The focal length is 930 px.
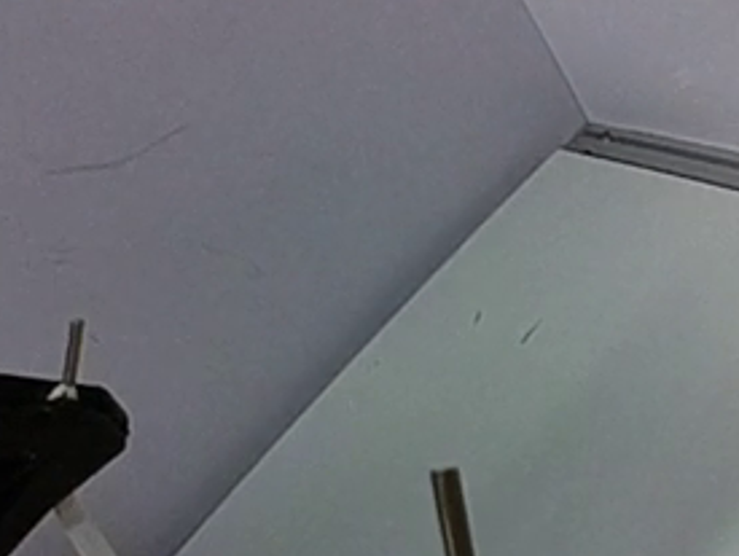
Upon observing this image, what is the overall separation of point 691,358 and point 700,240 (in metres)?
0.120

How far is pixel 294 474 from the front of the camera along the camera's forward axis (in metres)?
0.753

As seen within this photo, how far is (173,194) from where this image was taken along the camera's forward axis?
74.5cm

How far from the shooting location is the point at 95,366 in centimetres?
74.3

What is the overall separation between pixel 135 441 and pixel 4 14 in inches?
14.36

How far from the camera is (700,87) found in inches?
28.75

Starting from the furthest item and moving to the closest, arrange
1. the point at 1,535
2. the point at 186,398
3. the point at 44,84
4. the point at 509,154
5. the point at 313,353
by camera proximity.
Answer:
1. the point at 509,154
2. the point at 313,353
3. the point at 186,398
4. the point at 44,84
5. the point at 1,535

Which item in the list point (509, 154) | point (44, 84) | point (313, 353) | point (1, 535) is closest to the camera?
point (1, 535)

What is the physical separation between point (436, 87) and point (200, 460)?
1.303 feet

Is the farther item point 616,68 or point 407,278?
point 407,278

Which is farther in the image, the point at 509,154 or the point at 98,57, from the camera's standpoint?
the point at 509,154

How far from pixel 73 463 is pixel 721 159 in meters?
0.669

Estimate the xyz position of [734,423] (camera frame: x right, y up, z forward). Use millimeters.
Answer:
(226, -87, 537)

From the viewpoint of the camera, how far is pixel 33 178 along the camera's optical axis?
2.257 ft

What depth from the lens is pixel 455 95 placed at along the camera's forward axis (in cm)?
86.1

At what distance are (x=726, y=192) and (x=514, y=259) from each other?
0.191 m

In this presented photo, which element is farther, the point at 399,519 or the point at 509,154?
the point at 509,154

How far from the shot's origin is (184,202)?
752 millimetres

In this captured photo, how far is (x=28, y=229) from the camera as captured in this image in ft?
2.272

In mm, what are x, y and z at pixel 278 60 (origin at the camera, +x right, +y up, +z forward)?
(-79, 182, 766)

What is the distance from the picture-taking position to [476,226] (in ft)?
2.951

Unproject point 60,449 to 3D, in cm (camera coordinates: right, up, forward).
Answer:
(-7.5, -3.9, 21.2)

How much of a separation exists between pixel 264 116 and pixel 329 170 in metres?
0.077
